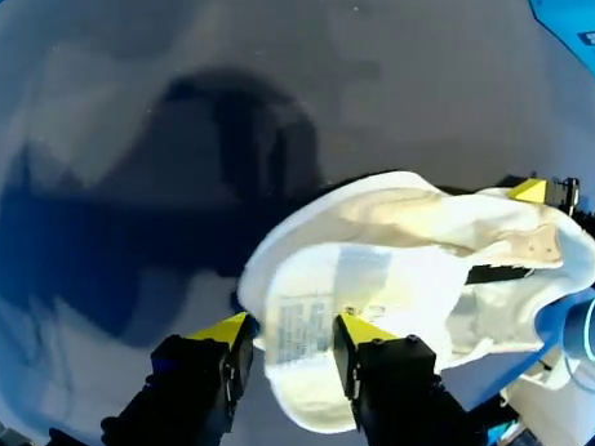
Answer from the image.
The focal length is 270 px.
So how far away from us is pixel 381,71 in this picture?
about 16.3cm
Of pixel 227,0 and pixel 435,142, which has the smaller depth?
pixel 227,0
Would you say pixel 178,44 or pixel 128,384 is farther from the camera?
pixel 128,384
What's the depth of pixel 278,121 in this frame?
about 15.9cm
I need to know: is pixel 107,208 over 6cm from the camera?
yes
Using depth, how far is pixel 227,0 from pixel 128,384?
about 32.3cm
